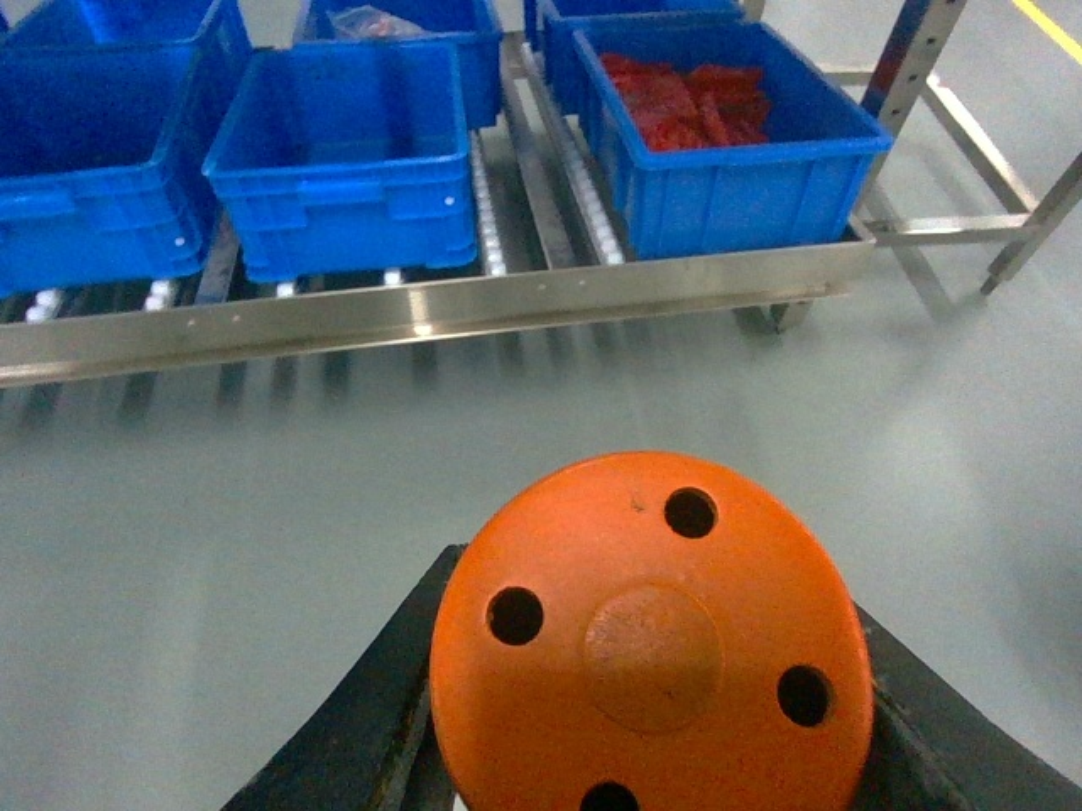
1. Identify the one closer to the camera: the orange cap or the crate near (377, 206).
orange cap
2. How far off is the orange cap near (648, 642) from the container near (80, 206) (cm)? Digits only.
101.9
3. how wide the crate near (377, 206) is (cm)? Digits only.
32.0
